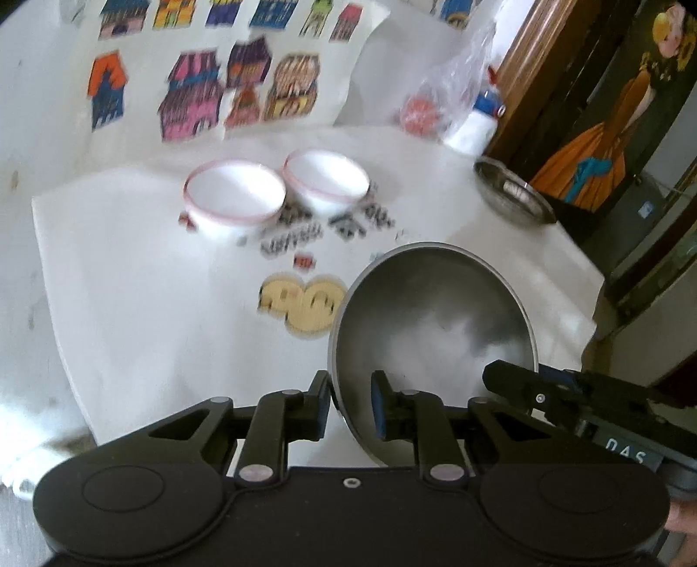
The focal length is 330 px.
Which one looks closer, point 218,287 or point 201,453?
point 201,453

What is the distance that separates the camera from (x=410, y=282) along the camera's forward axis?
0.579 feet

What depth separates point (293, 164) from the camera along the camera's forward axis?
309 mm

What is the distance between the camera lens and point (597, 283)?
473 mm

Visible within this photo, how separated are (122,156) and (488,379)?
40.2 centimetres

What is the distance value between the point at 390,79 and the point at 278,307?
460 millimetres

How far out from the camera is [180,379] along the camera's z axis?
0.597 feet

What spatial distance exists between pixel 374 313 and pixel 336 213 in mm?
189

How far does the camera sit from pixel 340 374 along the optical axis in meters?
0.144

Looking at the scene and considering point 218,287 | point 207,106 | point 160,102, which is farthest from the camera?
point 207,106

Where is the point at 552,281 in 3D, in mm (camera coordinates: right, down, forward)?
(290, -27, 406)

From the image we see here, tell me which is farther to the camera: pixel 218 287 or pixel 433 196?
pixel 433 196

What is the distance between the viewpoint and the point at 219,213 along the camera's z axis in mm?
265

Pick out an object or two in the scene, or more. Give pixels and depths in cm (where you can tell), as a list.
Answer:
- blue cap (488,102): 48.8 cm
- steel bowl (436,314): 18.5 cm
- clear plastic bag (458,87)

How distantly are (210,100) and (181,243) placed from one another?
7.54 inches

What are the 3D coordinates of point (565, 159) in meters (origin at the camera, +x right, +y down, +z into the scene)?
(0.695, -0.456, 0.819)

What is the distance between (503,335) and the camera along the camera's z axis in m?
0.190

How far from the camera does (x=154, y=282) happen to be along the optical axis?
0.703 feet
